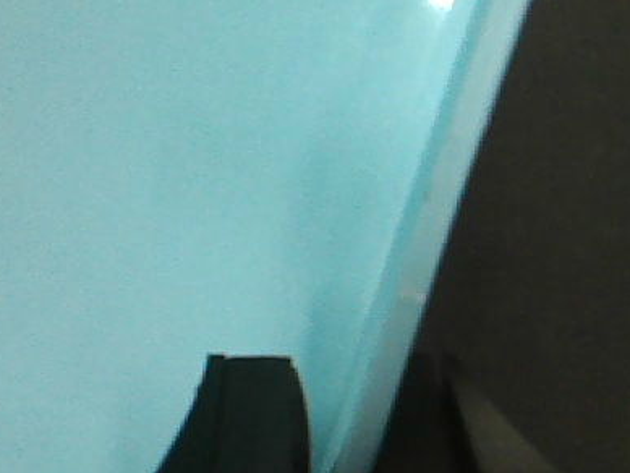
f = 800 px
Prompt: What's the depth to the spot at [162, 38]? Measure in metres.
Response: about 0.191 metres

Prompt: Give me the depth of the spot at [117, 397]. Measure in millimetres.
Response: about 198 millimetres

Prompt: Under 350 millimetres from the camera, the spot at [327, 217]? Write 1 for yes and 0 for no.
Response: 1

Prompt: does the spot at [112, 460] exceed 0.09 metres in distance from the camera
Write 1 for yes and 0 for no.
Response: 1

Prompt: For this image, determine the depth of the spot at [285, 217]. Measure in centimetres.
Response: about 19.0 centimetres

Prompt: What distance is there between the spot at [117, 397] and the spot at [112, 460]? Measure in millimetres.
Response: about 16 millimetres

